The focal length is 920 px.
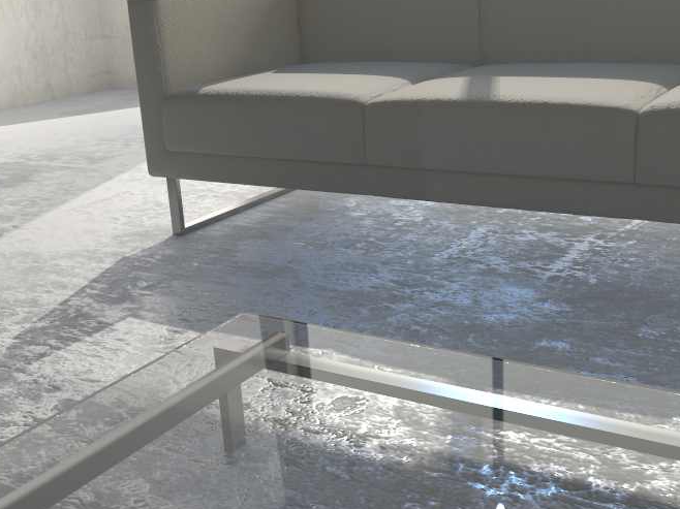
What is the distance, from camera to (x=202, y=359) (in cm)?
111

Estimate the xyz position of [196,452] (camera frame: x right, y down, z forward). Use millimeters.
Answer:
(-140, 194, 895)

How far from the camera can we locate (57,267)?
2144mm

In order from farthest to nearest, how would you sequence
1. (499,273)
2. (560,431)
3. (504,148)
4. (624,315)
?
1. (499,273)
2. (504,148)
3. (624,315)
4. (560,431)

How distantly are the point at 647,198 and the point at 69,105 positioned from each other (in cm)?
392

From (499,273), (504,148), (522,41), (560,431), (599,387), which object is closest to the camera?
(560,431)

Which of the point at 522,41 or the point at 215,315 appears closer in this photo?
the point at 215,315

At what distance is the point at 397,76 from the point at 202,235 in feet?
2.09

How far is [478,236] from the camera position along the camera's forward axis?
218cm

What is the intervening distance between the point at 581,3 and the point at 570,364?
110cm

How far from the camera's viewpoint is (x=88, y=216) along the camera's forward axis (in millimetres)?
2598

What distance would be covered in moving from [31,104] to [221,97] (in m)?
3.33

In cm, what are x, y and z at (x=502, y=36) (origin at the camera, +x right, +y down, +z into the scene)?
(42, -56, 235)

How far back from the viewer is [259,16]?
98.9 inches

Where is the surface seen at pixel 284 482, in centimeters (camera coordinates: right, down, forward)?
(-5, 21, 83)

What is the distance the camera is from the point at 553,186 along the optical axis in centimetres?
176

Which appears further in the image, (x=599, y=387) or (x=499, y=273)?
(x=499, y=273)

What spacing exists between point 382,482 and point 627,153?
1039 millimetres

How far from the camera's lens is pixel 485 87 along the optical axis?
1890 millimetres

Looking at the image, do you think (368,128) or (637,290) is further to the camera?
(368,128)

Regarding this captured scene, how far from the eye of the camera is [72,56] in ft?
17.6

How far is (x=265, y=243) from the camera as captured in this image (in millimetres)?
2238

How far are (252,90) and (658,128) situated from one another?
0.91m
